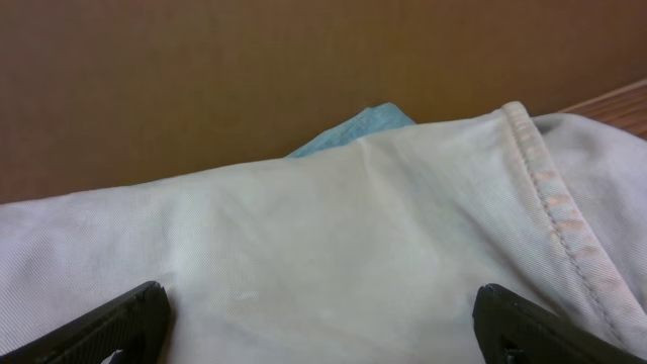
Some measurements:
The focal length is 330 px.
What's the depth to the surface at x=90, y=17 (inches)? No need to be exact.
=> 5
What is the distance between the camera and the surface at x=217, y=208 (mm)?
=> 116
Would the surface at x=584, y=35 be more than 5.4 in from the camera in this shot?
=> Yes
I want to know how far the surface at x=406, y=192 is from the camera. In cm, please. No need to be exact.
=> 12
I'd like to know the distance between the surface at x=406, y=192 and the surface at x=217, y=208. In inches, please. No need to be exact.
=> 3
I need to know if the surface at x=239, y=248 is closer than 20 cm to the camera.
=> Yes
